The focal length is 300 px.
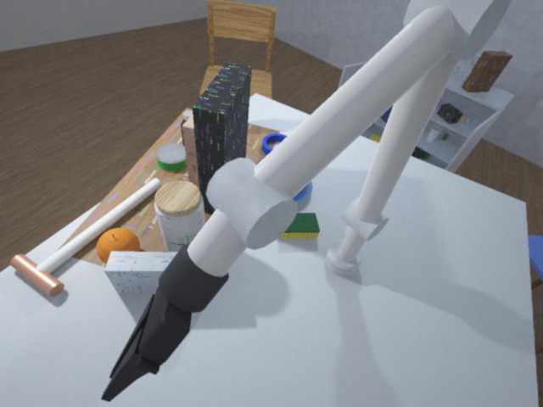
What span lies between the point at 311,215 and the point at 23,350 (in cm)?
58.5

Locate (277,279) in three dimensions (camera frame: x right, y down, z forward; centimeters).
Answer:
(1.3, 15.8, 61.5)

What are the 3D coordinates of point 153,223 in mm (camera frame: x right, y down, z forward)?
(-269, 45, 671)

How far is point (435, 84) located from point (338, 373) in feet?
1.534

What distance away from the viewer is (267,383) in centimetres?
48.7

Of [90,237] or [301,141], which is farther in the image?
[90,237]

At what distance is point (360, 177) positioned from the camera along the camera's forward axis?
0.865 meters

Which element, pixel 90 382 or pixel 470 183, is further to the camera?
pixel 470 183

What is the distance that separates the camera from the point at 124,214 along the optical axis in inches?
26.15

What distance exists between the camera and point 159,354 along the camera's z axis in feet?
0.810

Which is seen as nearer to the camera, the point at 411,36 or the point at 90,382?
the point at 411,36

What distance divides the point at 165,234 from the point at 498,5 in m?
0.551

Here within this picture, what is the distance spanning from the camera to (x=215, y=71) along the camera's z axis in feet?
6.487

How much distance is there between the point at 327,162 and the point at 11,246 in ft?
5.988

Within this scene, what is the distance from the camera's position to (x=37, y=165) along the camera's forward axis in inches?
72.70

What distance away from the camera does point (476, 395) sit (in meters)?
0.512

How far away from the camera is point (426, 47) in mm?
248
